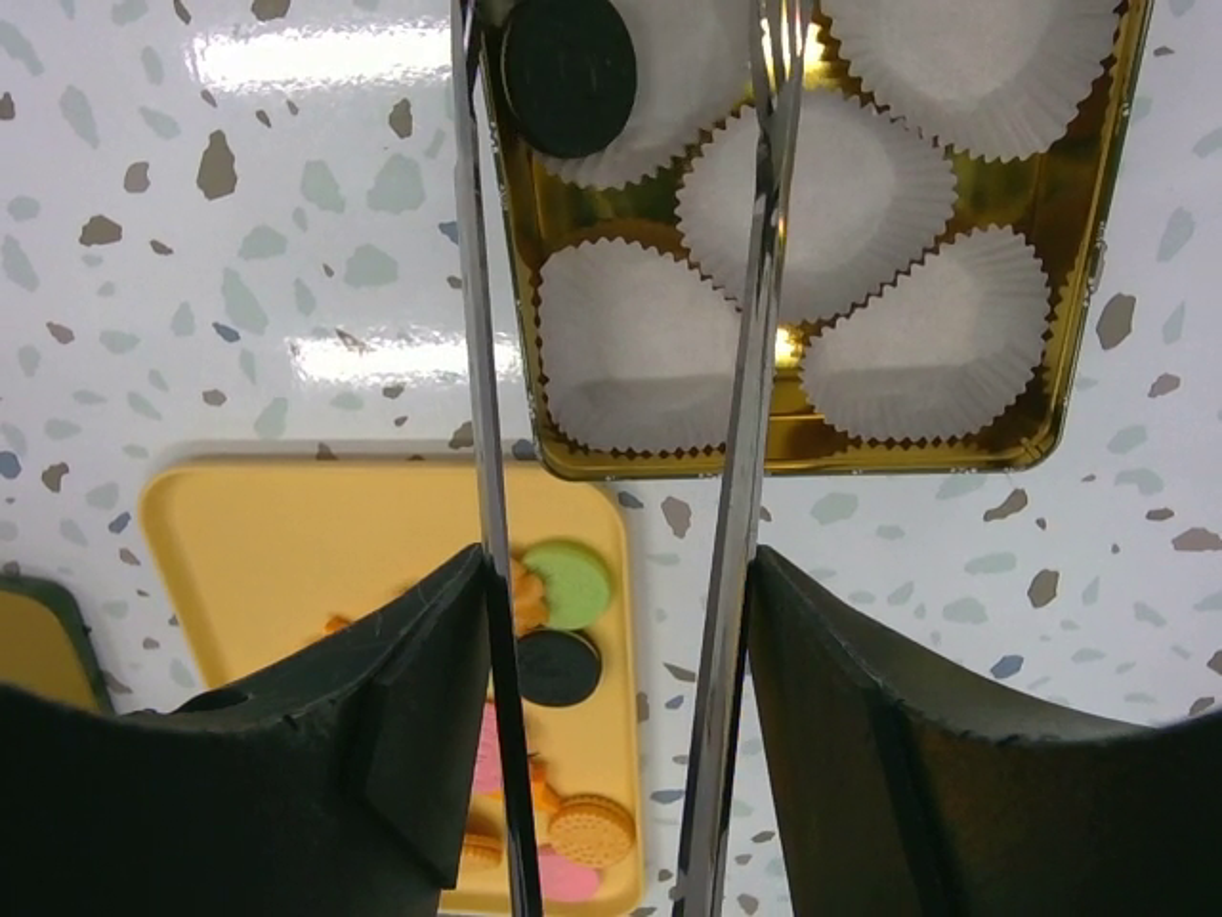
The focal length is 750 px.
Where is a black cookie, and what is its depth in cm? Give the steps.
Position in the image: (568, 73)
Endpoints: (501, 79), (636, 79)
Size in pixels = 636 − 501 = 135 px
Real size ≈ 4.0 cm
Depth = focal length × real size / size in pixels = 750 × 4.0 / 135 = 22.2 cm
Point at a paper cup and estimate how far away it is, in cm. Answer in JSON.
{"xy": [648, 86], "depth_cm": 22.3}
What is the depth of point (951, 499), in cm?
30.7
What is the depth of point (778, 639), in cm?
11.6
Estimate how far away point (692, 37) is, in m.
0.22
